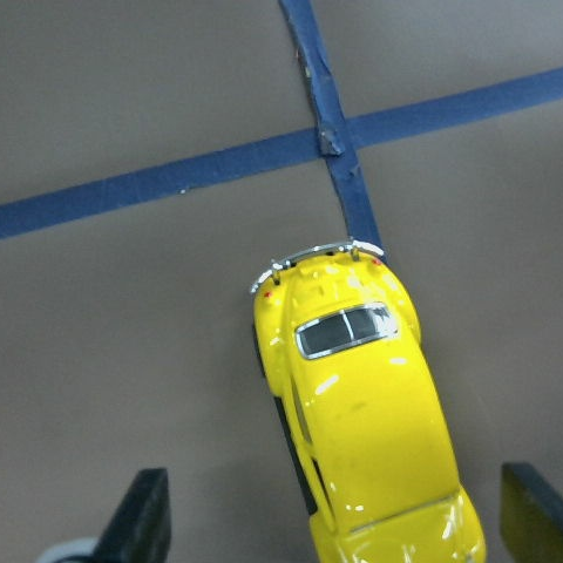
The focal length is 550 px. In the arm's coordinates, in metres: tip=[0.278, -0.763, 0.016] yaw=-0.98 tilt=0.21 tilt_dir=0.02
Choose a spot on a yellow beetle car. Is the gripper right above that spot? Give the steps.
Yellow beetle car: at (352, 399)
Going straight down, the gripper lands at: (331, 477)
Gap right in the image: about 0.002 m
Gap up in the image: about 0.026 m
Image right, in the arm's axes = (cos(yaw), sin(yaw)) = (cos(-0.98), sin(-0.98)) = (0.557, -0.830)
Image up, in the arm's axes = (-sin(yaw), cos(yaw)) = (0.830, 0.557)
Move = gap right * image right + gap up * image up = 0.002 * (0.557, -0.830) + 0.026 * (0.830, 0.557) = (0.023, 0.013) m
Target = tip + move = (0.278, -0.763) + (0.023, 0.013) = (0.301, -0.750) m
Length of the move = sqrt(0.023^2 + 0.013^2) = 0.026 m
Lined up (within 0.02 m)? 0.026 >= 0.02, so no
